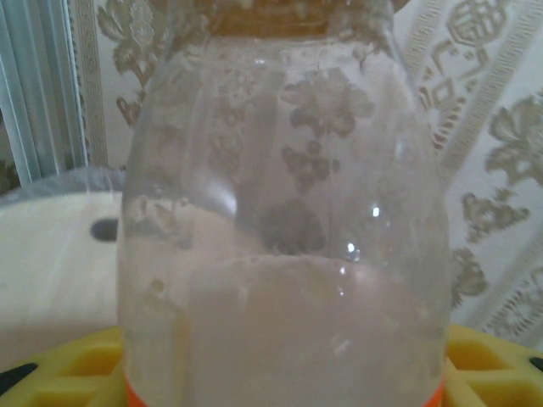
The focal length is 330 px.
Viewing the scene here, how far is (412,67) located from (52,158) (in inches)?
11.48

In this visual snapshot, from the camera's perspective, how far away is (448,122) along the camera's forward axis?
8.70 inches

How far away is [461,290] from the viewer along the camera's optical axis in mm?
289

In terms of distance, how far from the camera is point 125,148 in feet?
0.953

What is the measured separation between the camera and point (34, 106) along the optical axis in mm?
253

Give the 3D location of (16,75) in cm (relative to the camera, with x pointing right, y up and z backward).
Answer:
(-18.7, 9.3, -23.7)

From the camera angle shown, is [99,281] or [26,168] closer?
[99,281]

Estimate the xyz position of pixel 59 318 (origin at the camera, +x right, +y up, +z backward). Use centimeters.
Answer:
(-15.3, -8.2, -23.3)

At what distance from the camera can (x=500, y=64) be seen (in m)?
0.197

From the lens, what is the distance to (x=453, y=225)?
0.258 meters

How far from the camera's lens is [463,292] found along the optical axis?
0.947 feet

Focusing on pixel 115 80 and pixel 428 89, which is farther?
pixel 115 80

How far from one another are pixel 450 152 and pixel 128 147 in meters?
0.259

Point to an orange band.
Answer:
(435, 396)

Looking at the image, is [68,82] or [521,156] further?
[68,82]

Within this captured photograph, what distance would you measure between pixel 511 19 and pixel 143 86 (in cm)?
24.6

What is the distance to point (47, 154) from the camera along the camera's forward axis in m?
0.276

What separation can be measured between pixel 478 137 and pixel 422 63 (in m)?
0.064
